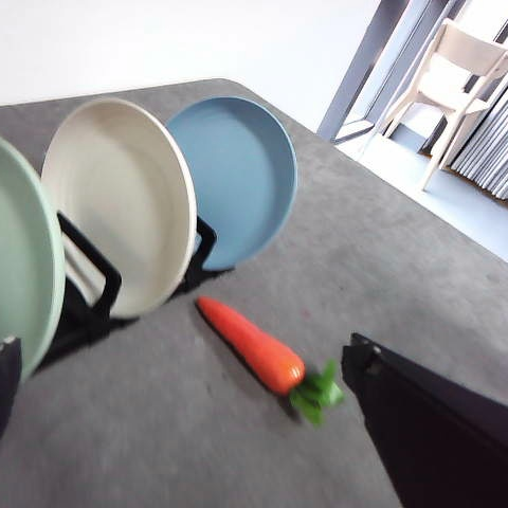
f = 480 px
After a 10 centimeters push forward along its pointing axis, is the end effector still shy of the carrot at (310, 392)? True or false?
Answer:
True.
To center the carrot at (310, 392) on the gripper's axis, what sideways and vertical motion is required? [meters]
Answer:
0.121 to the right / 0.217 down
